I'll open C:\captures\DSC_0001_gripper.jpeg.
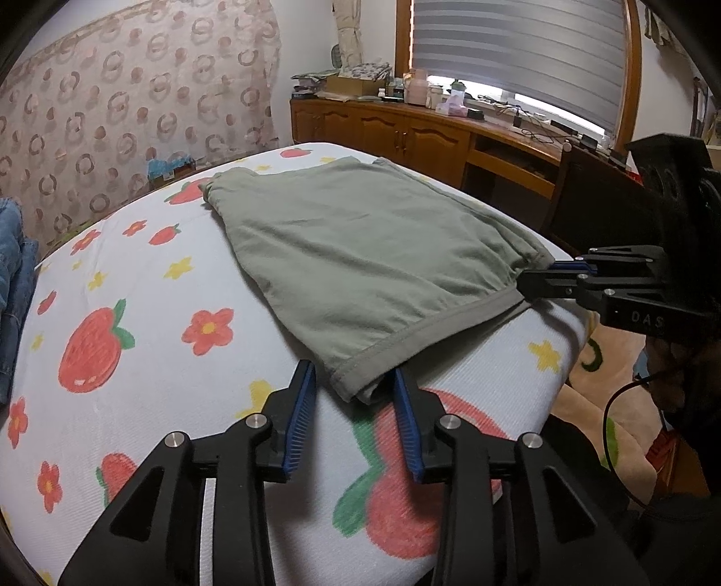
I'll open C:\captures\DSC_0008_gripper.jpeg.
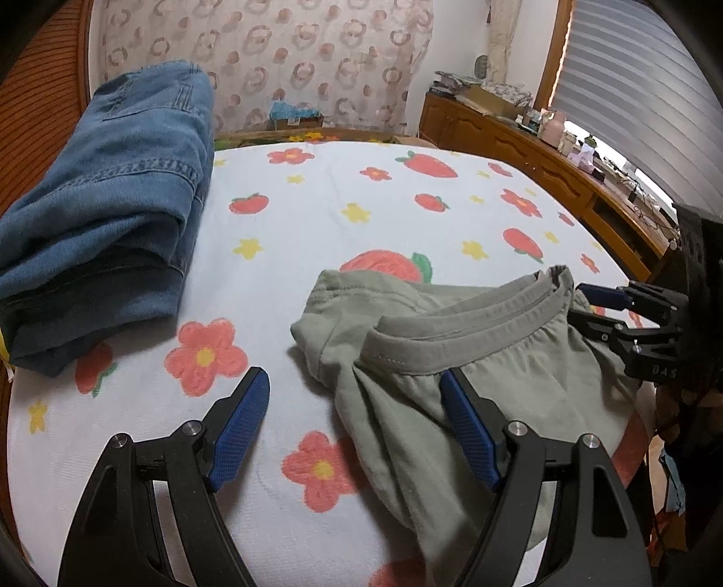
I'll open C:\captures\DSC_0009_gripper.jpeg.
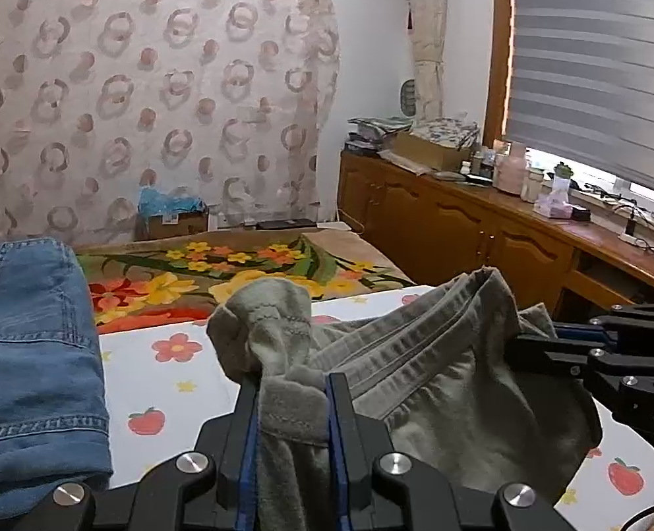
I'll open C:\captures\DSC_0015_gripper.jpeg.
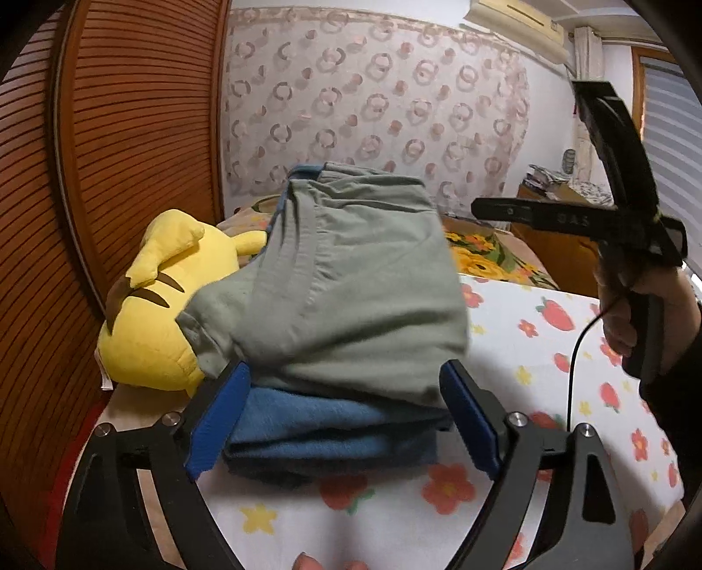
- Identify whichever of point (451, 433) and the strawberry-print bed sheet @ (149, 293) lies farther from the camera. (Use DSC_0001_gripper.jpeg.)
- The strawberry-print bed sheet @ (149, 293)
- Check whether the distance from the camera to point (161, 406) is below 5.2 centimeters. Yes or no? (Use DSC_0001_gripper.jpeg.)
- No
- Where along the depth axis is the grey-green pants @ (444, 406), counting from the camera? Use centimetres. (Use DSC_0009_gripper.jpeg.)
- 14.9 centimeters
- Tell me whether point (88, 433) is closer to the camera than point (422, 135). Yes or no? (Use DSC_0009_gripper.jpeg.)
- Yes
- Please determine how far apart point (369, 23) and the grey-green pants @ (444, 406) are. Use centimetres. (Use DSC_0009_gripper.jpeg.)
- 255.4 centimeters
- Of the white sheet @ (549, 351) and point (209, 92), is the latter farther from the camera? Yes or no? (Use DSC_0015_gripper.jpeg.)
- Yes
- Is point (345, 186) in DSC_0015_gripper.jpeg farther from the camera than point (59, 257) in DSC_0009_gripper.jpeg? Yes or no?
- No
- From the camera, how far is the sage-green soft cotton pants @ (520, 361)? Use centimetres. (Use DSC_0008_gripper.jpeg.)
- 13.4 centimeters
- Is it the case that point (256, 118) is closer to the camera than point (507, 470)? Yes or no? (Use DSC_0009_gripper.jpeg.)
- No
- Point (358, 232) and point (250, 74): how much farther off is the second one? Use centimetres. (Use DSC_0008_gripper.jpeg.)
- 104.5 centimeters
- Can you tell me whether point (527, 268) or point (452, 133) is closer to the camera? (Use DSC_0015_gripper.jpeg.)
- Point (527, 268)
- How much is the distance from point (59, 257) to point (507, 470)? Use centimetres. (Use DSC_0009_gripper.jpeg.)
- 38.0 centimeters
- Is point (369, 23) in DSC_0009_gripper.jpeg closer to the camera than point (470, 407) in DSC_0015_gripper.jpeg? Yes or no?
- No
